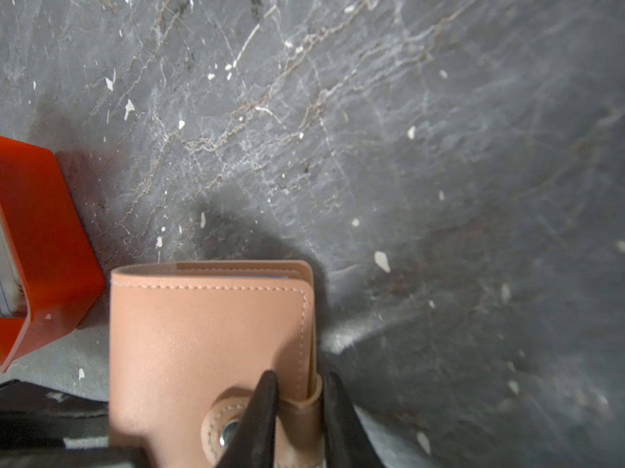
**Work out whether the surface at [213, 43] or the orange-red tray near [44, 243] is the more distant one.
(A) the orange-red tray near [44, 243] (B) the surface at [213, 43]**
(A)

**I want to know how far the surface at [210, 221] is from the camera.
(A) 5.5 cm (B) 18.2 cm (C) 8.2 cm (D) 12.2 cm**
(D)

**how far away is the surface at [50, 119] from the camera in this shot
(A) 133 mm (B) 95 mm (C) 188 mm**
(C)

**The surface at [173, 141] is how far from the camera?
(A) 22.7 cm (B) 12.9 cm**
(B)

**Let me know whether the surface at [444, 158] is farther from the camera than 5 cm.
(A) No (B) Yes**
(B)

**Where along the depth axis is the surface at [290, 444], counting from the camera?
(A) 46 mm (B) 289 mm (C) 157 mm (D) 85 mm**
(D)

